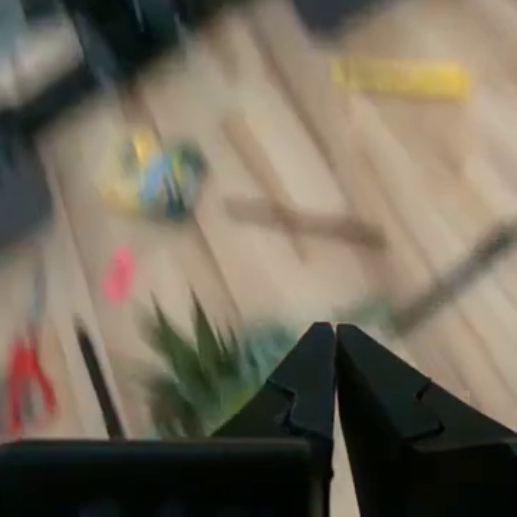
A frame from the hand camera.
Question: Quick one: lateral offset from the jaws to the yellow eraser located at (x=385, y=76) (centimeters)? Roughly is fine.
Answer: The arm's lateral step to align the jaws with the yellow eraser located at (x=385, y=76) is 8 cm right.

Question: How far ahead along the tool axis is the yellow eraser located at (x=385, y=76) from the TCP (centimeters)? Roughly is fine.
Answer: Depth-wise, along the approach, the yellow eraser located at (x=385, y=76) lies in front of the fingers by 39 cm.

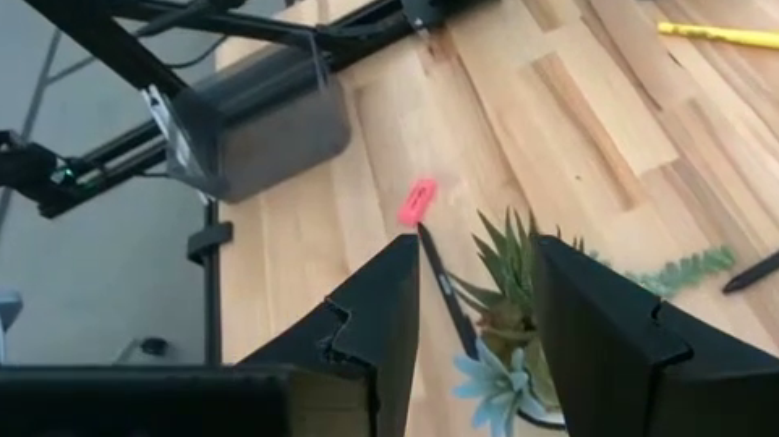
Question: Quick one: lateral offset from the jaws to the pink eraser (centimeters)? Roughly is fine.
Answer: The arm's lateral step to align the jaws with the pink eraser is 2 cm left.

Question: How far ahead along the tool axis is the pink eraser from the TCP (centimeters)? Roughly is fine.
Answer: Depth-wise, along the approach, the pink eraser lies in front of the fingers by 39 cm.

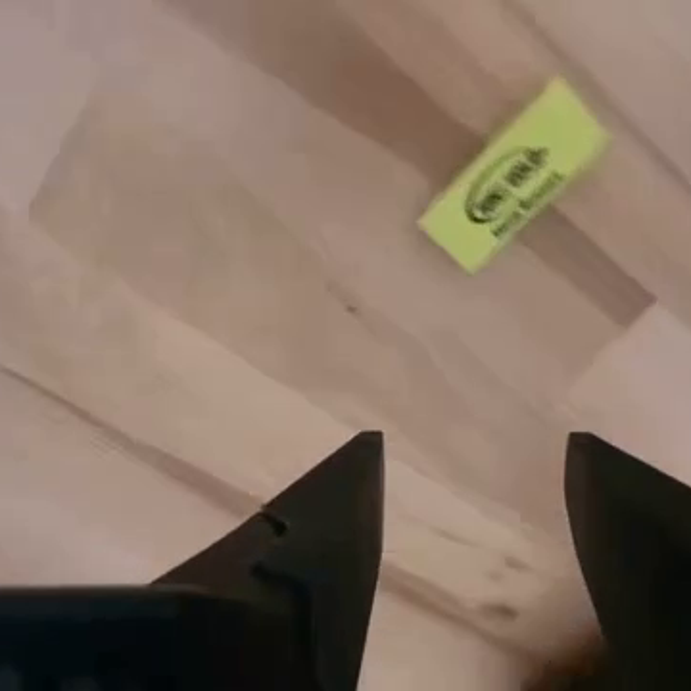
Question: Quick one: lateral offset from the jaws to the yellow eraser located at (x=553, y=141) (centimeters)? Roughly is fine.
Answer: The arm's lateral step to align the jaws with the yellow eraser is 2 cm right.

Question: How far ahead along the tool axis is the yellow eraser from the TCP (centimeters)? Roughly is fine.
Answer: Depth-wise, along the approach, the yellow eraser lies in front of the fingers by 7 cm.

